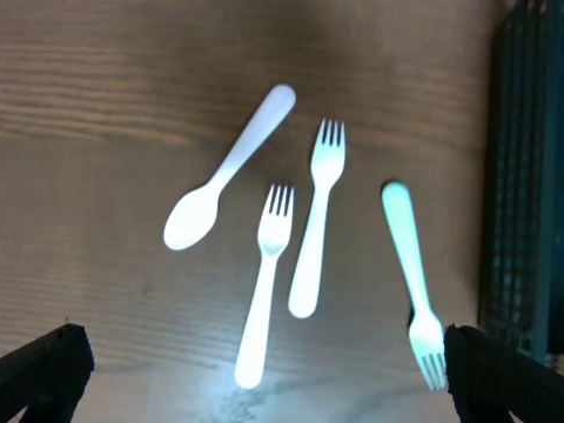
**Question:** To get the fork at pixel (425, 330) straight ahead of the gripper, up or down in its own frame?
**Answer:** down

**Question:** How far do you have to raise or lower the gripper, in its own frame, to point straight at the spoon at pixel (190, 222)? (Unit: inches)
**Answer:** down: 3

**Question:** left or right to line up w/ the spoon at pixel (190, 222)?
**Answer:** left

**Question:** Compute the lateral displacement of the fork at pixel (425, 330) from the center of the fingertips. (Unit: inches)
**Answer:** right: 5

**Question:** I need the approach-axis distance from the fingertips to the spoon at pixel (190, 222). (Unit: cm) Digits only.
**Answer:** 20

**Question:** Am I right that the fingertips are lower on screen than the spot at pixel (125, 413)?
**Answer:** no

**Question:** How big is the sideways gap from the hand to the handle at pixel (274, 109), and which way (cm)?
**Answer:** right: 1

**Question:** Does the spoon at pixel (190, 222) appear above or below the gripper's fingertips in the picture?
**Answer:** above

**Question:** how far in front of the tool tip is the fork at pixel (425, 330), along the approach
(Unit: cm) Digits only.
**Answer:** 16

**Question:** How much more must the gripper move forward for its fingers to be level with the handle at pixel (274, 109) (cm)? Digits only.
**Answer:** 25

